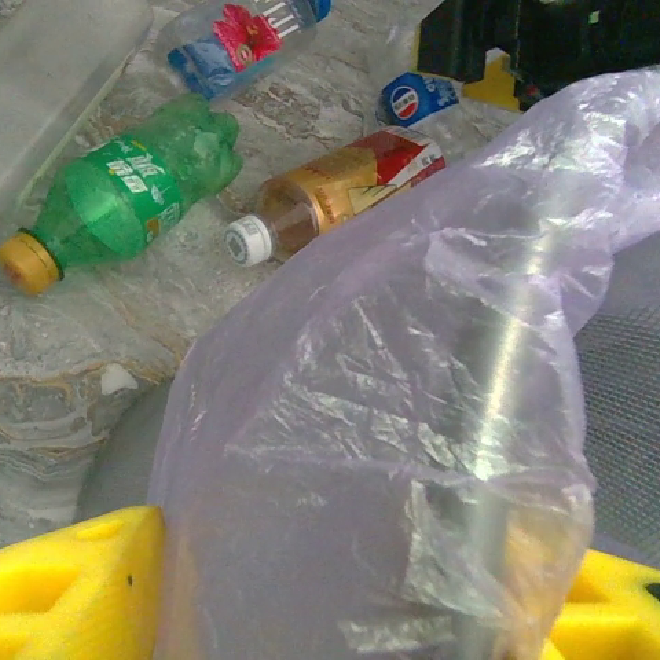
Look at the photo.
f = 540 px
> which is smaller irl, the orange cap @ column 25, row 260 or the green bottle @ column 120, row 195
the orange cap
> As seen in the frame, should the orange cap @ column 25, row 260 be carried up or down to reach the blue-capped bottle @ column 220, row 47?
up
> Keeping the blue-capped bottle @ column 220, row 47 where it is, which way must the orange cap @ column 25, row 260 be moved to reach it, right or left?
right
> in this photo, which way does the blue-capped bottle @ column 220, row 47 have to slide to end up at the green bottle @ column 120, row 195: right or left?
left
> From the green bottle @ column 120, row 195, is the blue-capped bottle @ column 220, row 47 down or up in the frame?
up
